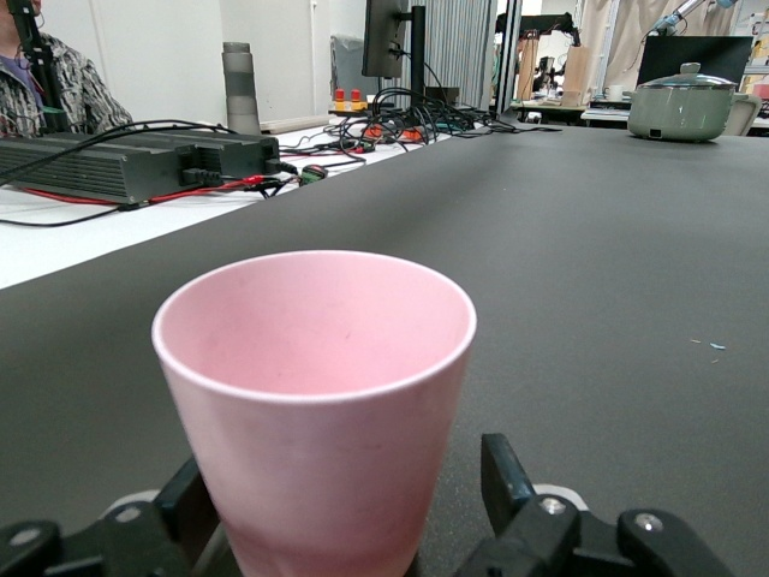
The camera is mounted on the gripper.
How far laterally do the gripper fingers have to travel to be aligned with the pink cup near (314, 366)? In millimeters, please.

14 millimetres to the left

The pink cup near (314, 366) - up or down from the gripper's centerline in the wrist image?

up

